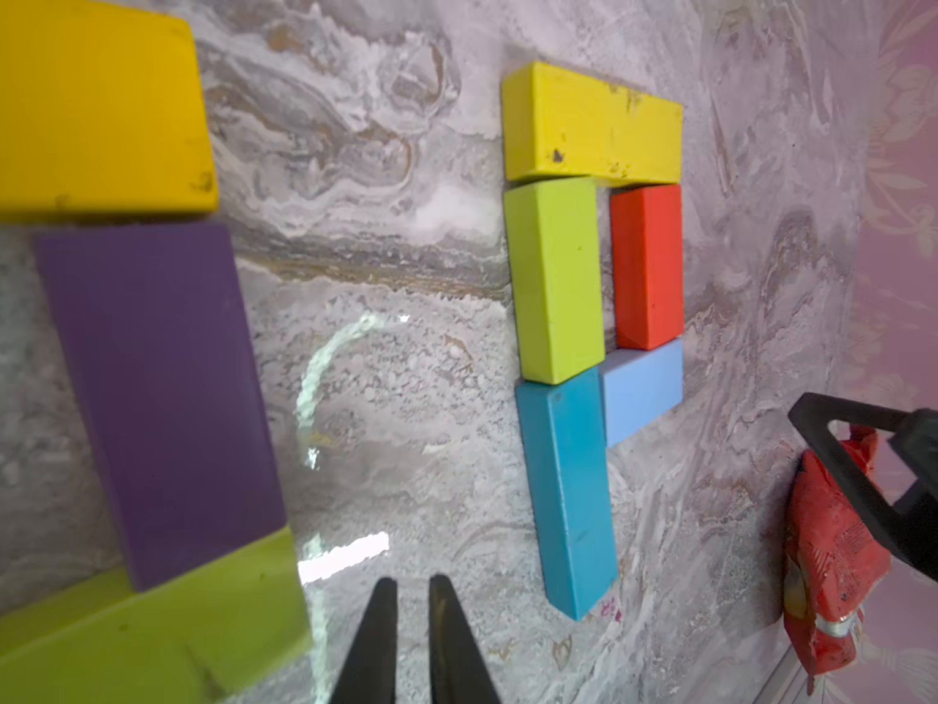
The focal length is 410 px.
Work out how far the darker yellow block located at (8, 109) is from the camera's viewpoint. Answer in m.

0.059 m.

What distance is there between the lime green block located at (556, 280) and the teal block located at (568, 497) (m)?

0.072 m.

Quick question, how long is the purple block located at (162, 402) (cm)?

6.0 cm.

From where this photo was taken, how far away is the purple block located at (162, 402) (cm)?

7.4 cm.

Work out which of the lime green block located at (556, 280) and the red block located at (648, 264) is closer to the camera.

The lime green block.

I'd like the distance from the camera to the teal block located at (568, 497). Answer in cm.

14.8 cm.

